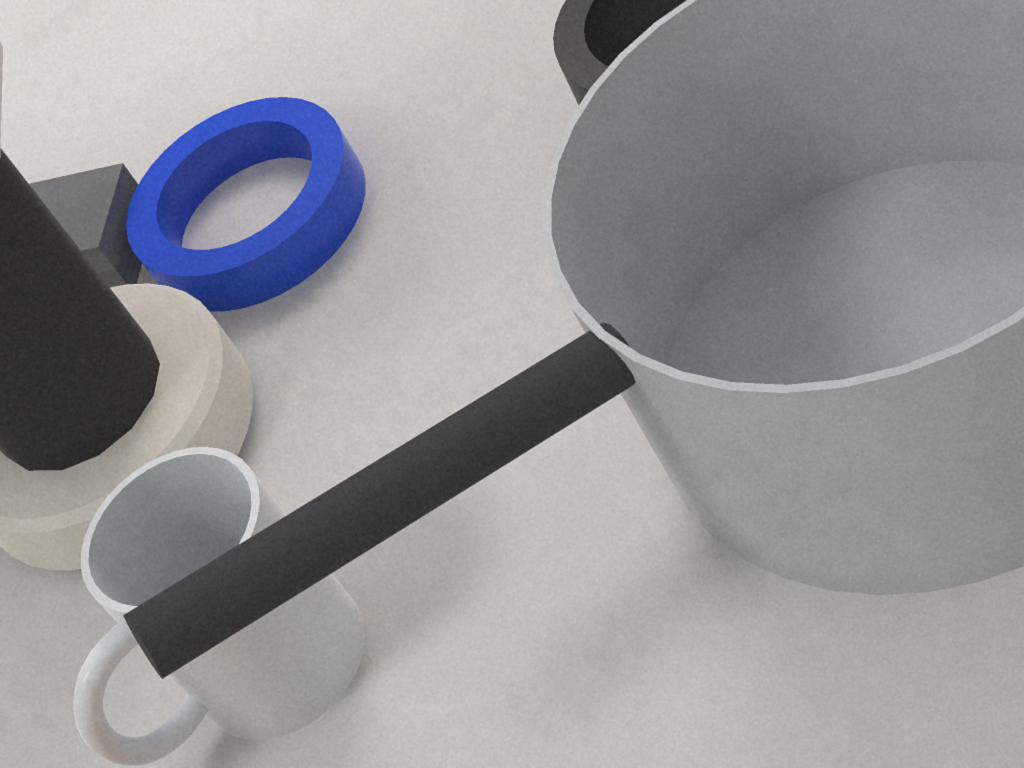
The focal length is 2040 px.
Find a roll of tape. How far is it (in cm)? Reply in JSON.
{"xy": [274, 245], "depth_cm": 85.8}
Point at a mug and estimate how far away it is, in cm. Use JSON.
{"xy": [245, 669], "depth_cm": 69.6}
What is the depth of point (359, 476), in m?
0.609
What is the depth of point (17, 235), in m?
0.738
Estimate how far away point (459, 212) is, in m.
0.865
